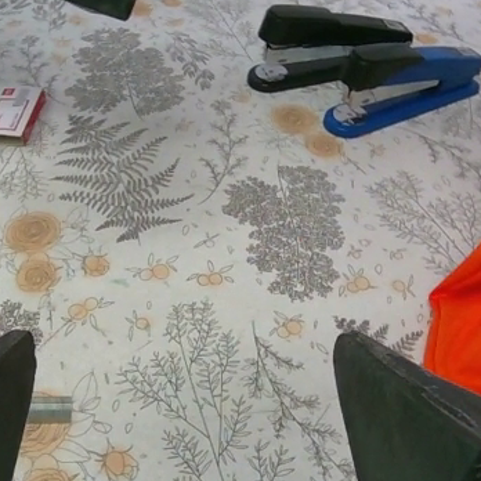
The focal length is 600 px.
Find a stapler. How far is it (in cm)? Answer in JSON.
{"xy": [308, 35], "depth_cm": 50.5}
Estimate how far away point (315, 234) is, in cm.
42.1
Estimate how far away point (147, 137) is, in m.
0.49
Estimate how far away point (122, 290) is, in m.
0.39
